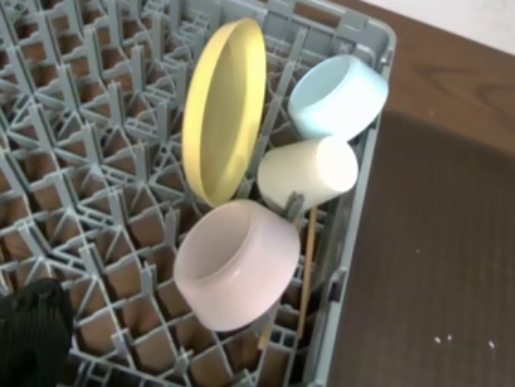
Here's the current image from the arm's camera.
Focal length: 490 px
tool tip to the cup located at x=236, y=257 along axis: 24 cm
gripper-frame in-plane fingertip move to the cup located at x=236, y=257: 4 cm to the left, 19 cm down
